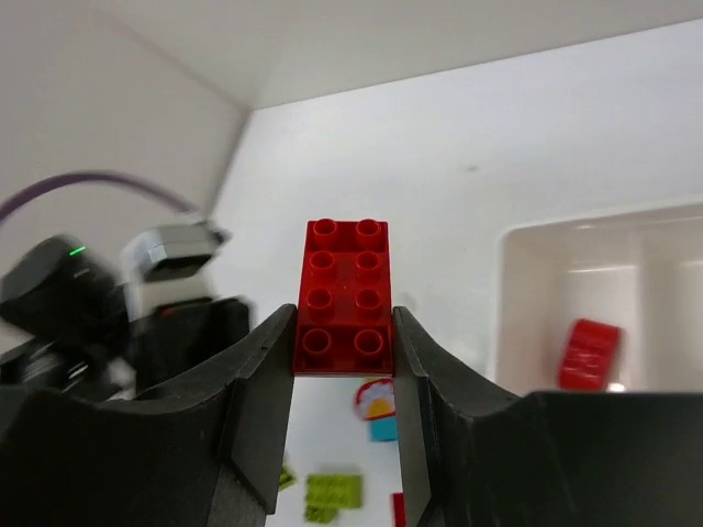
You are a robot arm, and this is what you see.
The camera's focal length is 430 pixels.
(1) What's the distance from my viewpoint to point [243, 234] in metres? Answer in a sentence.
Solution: From the look of it, point [243, 234] is 0.777 m from the camera.
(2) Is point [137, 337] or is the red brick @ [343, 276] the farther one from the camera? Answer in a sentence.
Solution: From the camera's viewpoint, the farther of point [137, 337] and the red brick @ [343, 276] is point [137, 337].
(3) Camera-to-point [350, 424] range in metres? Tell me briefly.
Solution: The depth of point [350, 424] is 0.485 m.
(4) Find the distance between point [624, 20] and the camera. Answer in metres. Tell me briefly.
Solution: From the lens, point [624, 20] is about 0.404 m away.
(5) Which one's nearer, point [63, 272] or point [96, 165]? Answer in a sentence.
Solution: Of point [63, 272] and point [96, 165], the camera is closer to point [63, 272].
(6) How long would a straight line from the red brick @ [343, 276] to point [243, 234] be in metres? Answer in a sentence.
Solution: The distance separating the red brick @ [343, 276] and point [243, 234] is roughly 0.661 m.
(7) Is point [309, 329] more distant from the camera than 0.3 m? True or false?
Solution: false
